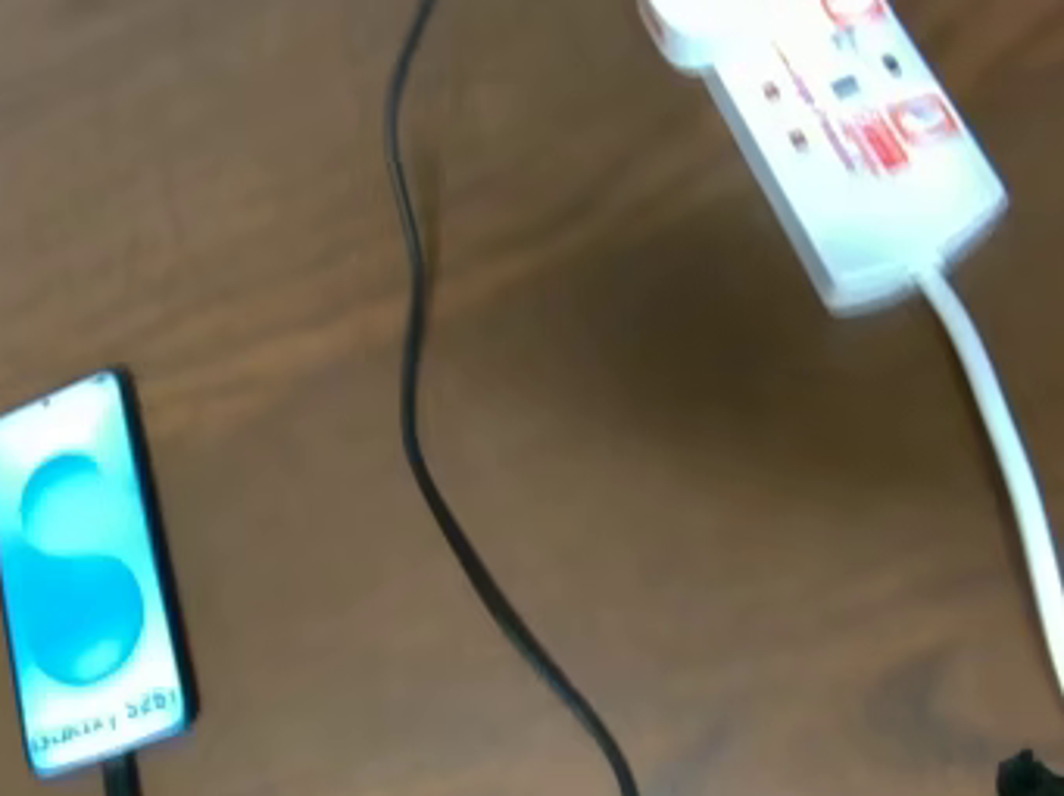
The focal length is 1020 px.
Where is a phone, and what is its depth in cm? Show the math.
Position in the image: (76, 522)
Opposite edges: (46, 398), (117, 753)
Apparent span = √((117 − 46)² + (753 − 398)²) = 362 px
Physical span ≈ 15.4 cm
Depth = focal length × physical span / apparent span = 1020 × 15.4 / 362 = 43.4 cm
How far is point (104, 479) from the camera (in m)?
0.41
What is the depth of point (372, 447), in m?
0.40
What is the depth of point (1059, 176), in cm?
35.0
